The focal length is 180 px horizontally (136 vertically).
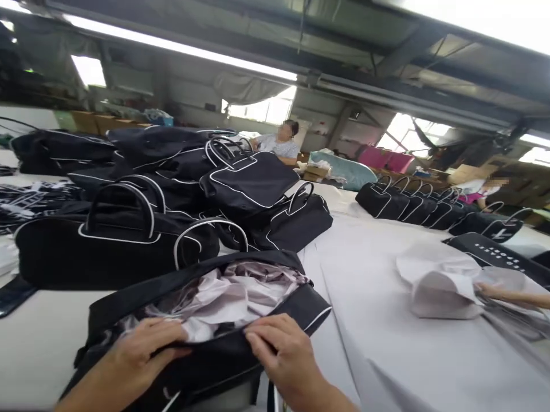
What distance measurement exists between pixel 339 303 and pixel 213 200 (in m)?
0.67

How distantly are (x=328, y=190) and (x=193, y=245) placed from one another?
1.67 meters

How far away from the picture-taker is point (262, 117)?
6.59 meters

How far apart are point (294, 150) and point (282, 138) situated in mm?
190

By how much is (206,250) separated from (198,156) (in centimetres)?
49.2

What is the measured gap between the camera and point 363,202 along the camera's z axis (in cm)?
156.8

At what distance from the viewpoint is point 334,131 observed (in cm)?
722.1

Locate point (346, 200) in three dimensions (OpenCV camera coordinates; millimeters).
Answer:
(702, -73, 1677)

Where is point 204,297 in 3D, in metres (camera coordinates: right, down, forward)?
(-0.122, 0.214, 0.332)

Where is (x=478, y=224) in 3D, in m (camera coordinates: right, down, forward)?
(1.671, 0.197, 1.306)

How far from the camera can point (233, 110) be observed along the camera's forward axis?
21.554 feet

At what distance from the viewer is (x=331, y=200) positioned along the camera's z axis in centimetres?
168.3

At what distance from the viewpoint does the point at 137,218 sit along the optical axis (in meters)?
0.55

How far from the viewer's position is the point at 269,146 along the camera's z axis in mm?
1628

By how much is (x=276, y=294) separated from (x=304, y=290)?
0.07 meters

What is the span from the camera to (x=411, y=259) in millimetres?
861

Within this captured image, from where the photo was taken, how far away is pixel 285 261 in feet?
1.42

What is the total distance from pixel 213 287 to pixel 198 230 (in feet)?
1.38
